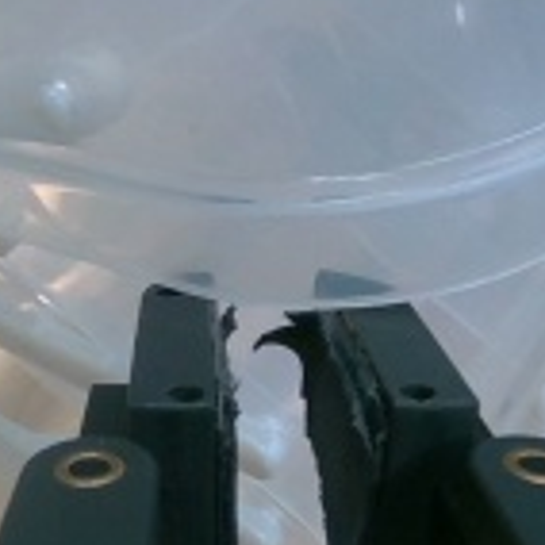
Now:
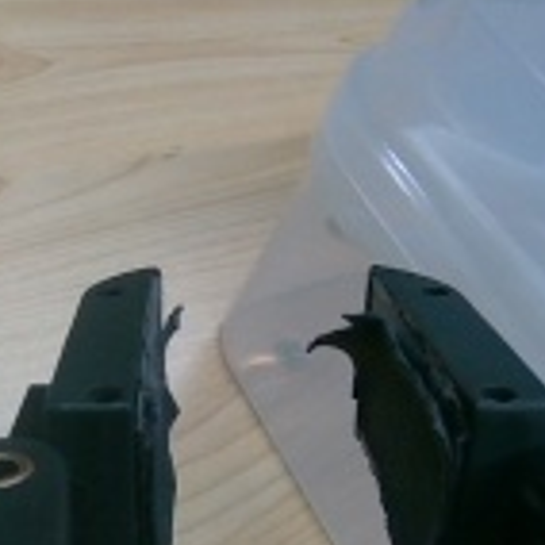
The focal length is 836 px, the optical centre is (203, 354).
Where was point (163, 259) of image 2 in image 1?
out of view
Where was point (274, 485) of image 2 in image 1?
out of view
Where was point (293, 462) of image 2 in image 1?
out of view
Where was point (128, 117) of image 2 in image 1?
out of view
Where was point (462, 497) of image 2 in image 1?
on the gripper
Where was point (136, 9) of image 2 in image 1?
out of view
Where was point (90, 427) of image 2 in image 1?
on the gripper
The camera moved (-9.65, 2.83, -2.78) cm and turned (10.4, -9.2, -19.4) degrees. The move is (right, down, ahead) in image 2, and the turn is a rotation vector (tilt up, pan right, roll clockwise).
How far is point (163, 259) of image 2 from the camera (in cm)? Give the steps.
Same point in image 1: out of view, so can't triangulate
Depth ≈ 32.2 cm
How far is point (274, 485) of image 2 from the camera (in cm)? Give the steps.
Same point in image 1: out of view, so can't triangulate
Depth ≈ 28.2 cm
